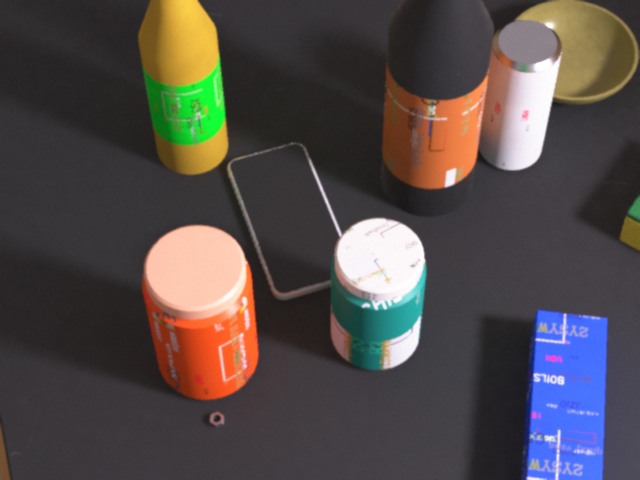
1. How far away does the can near (x=518, y=93) sit from the point where this was shot? Tell me briefly.
About 107.8 cm.
2. Is the spot at pixel (x=532, y=350) further back in the scene than the bowl near (x=587, y=50)? (yes/no)
No
3. Do you think the phone near (x=287, y=218) or the jar near (x=201, y=311) is closer to the camera? Tell me briefly.
Should be the jar.
